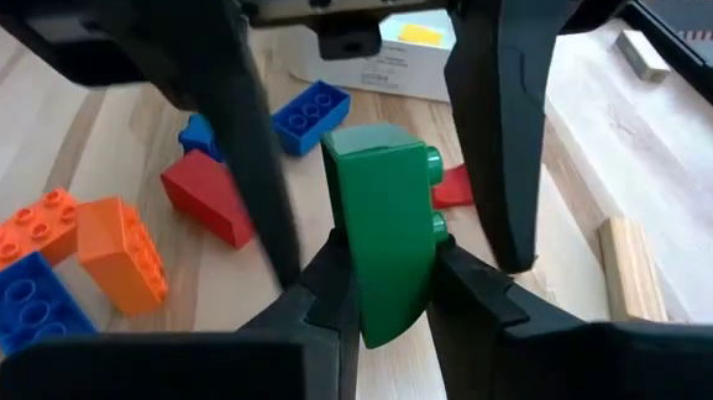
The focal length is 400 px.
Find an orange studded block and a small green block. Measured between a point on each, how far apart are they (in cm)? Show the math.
Orange studded block: pixel (116, 250), depth ~ 17.3 cm
Small green block: pixel (382, 166), depth ~ 8.3 cm
Offset across the image ~ 11.5 cm
Depth offset = 17.3 - 8.3 = 9.0 cm
Straight-line distance = sqrt(offset across the image**2 + depth offset**2) = sqrt(11.5**2 + 9.0**2) = 14.6 cm
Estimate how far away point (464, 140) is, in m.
0.118
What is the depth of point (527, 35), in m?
0.093
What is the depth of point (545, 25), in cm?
9.3
